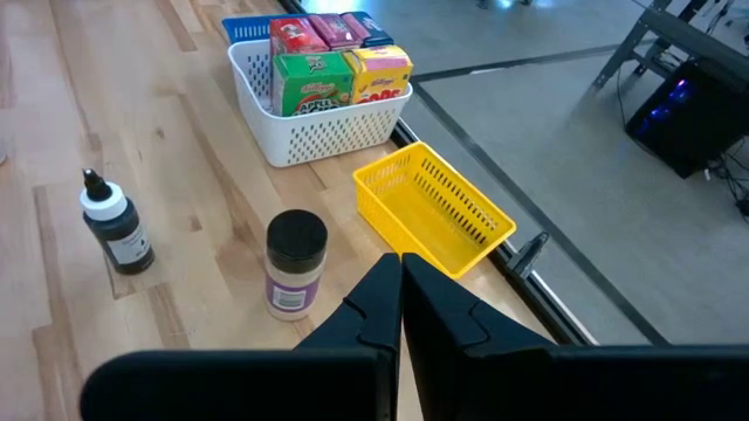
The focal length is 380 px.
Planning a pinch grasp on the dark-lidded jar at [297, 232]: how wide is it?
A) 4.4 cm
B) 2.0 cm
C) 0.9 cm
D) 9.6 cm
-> A
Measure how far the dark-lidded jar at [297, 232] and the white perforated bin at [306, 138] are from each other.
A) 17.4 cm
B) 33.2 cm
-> A
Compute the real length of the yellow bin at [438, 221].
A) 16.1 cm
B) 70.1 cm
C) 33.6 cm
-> A
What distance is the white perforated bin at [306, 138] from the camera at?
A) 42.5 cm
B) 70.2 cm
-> A
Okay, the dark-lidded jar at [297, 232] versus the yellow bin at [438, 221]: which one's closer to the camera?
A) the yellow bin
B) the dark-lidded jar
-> B
